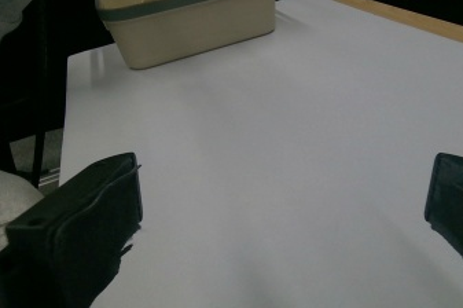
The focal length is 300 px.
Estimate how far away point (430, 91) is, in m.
0.320
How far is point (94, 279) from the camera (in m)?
0.063
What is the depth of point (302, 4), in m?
0.588
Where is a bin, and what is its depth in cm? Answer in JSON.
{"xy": [187, 19], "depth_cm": 41.6}
